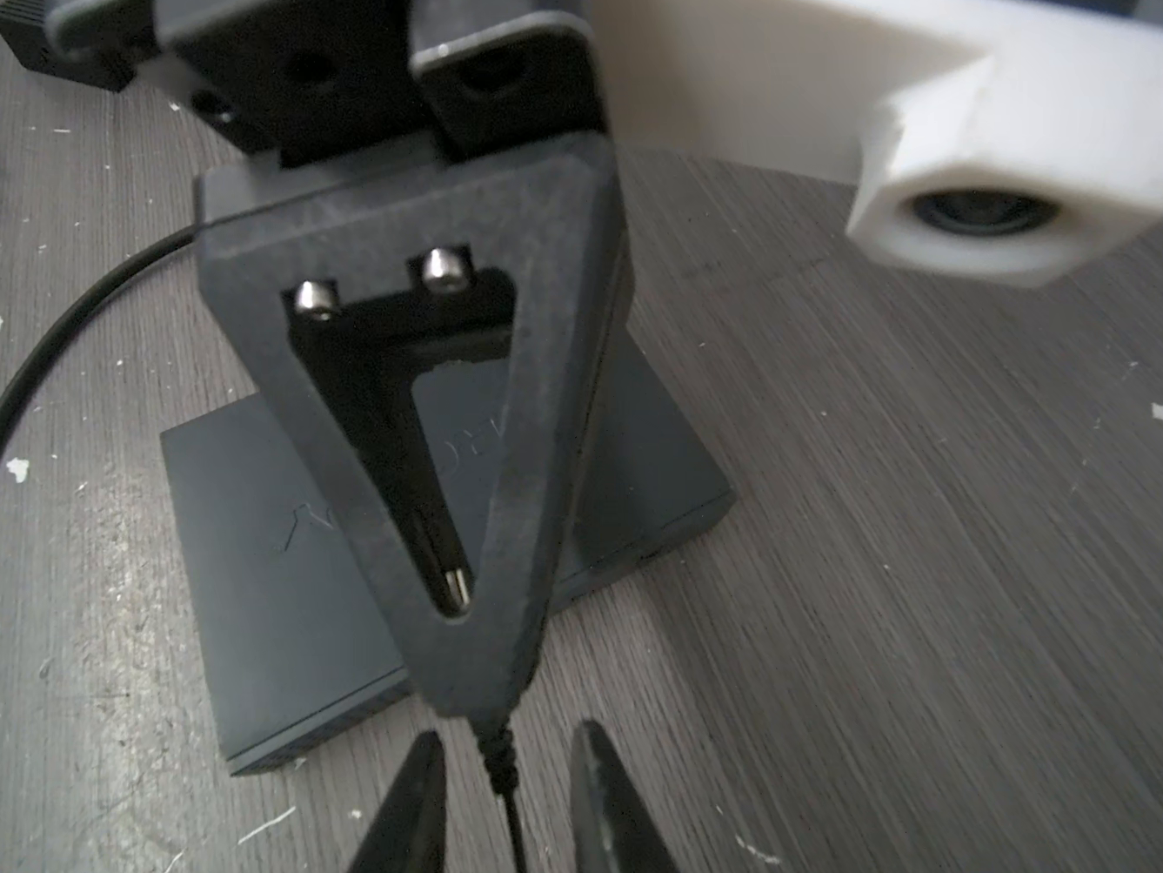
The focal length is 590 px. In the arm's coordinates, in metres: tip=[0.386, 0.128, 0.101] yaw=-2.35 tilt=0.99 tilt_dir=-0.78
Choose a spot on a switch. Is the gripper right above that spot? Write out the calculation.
Switch: at (272, 610)
Spot straight below the gripper: (508, 747)
Offset right in the picture ≈ -0.068 m
Offset up in the picture ≈ 0.036 m
Picture right, in the arm's axes = (cos(yaw), sin(yaw)) = (cos(-2.35), sin(-2.35)) = (-0.703, -0.711)
Picture up, in the arm's axes = (-sin(yaw), cos(yaw)) = (0.711, -0.703)
Move = offset right × picture right + offset up × picture up = -0.068 × (-0.703, -0.711) + 0.036 × (0.711, -0.703) = (0.073, 0.023) m
Goal = tip + move = (0.386, 0.128) + (0.073, 0.023) = (0.459, 0.151) m
Distance to move = √(0.073² + 0.023²) = 0.077 m
Lined up (within 0.02 m)? 0.077 ≥ 0.02, so no
